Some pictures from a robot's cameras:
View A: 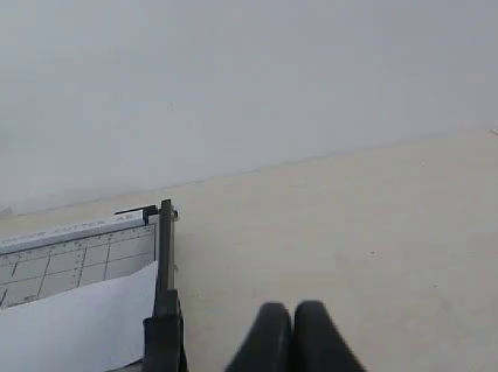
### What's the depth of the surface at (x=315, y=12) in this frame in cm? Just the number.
62.5

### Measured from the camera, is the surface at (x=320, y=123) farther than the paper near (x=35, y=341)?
Yes.

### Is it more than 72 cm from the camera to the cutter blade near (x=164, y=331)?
No.

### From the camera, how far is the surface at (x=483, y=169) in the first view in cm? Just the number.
60.9

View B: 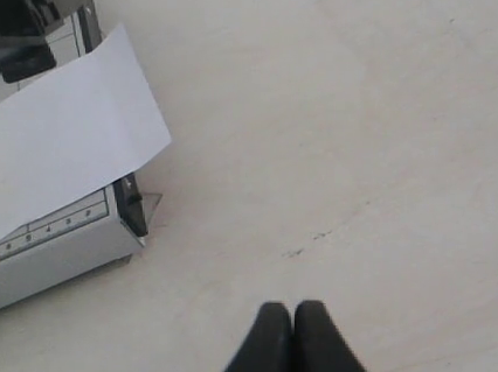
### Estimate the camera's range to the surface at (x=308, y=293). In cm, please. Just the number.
27.0

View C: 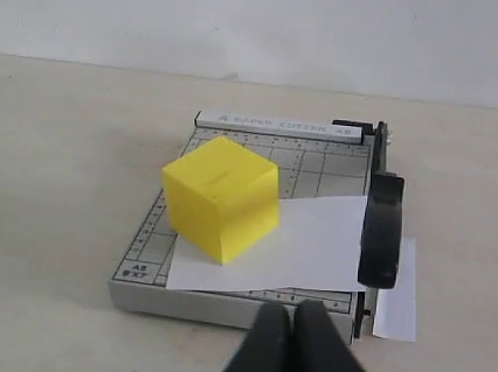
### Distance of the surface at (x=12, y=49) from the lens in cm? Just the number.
78.2

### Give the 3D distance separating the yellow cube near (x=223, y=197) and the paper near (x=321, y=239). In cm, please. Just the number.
9.4

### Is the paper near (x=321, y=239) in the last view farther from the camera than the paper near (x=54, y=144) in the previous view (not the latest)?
Yes.

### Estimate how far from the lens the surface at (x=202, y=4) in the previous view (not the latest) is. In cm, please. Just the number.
41.9

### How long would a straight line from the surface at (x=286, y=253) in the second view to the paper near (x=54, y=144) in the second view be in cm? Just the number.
13.8

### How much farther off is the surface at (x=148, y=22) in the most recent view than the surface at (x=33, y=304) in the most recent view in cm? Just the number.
24.1

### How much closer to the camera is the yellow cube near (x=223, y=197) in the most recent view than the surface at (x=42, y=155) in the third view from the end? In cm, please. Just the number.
27.0

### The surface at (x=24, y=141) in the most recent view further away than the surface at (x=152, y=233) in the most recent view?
Yes.

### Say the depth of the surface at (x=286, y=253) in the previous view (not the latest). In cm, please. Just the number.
28.5

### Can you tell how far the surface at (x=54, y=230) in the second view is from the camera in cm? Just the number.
28.5

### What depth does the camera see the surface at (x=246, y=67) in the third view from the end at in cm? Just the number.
64.4

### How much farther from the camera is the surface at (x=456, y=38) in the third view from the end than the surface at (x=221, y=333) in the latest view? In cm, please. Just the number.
22.9

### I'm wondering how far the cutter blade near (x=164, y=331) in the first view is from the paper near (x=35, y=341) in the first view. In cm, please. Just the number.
12.8

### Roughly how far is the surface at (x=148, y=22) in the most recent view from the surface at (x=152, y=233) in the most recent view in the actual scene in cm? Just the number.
33.8

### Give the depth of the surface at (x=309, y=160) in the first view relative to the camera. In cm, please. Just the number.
69.9

